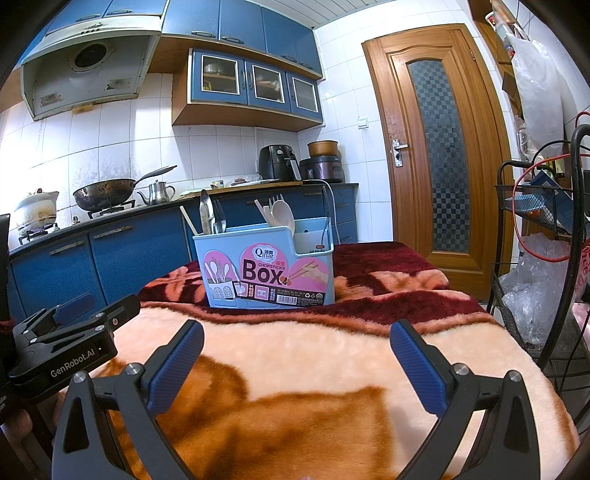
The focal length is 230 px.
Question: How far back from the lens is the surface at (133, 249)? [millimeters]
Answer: Approximately 639mm.

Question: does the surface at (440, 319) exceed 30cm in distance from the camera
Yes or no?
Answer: No

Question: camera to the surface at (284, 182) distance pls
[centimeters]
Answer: 106.7cm, roughly.

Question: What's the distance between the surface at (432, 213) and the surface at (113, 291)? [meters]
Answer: Just about 1.642m.

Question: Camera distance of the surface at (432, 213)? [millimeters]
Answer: Approximately 1196mm.

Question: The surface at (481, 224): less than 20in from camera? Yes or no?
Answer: No

